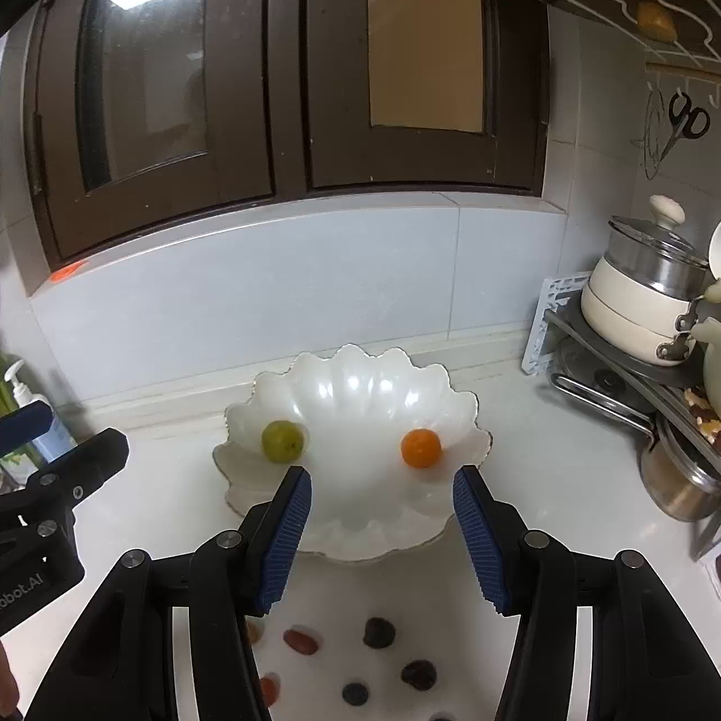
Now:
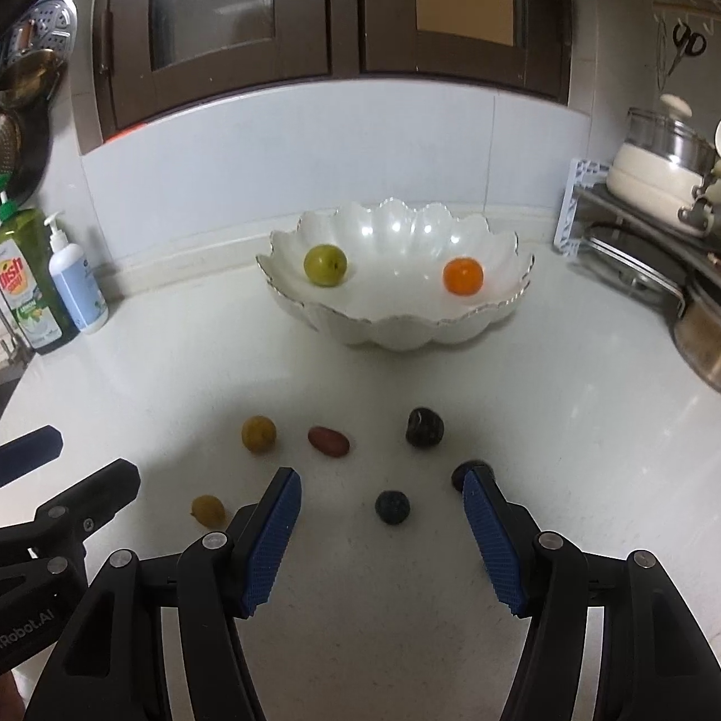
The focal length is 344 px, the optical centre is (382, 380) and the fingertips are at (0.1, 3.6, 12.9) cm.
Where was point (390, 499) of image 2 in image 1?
[352, 693]
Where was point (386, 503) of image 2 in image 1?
[350, 695]
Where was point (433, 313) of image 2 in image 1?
[391, 494]
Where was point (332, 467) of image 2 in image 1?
[305, 661]
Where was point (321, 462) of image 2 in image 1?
[295, 657]
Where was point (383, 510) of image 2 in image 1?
[348, 699]
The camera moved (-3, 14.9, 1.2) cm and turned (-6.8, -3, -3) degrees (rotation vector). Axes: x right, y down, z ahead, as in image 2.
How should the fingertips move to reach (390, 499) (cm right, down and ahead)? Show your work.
Same point in image 1: (352, 693)
Lens distortion: too large to triangulate
Depth by eye ≈ 20.4 cm
Right of the camera ≈ 0.5 cm
Down from the camera ≈ 7.4 cm
Offset = (right, down, depth) - fingertips = (0.5, 7.4, 20.4) - (0.1, 3.6, 12.9) = (0.4, 3.8, 7.5) cm
Would the fingertips close on that exact spot? no
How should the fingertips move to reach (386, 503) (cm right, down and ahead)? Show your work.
Same point in image 1: (350, 695)
Lens distortion: too large to triangulate
Depth by eye ≈ 20.3 cm
Right of the camera ≈ 0.3 cm
Down from the camera ≈ 7.6 cm
Offset = (right, down, depth) - fingertips = (0.3, 7.6, 20.3) - (0.1, 3.6, 12.9) = (0.2, 4.0, 7.4) cm
Would the fingertips close on that exact spot? no
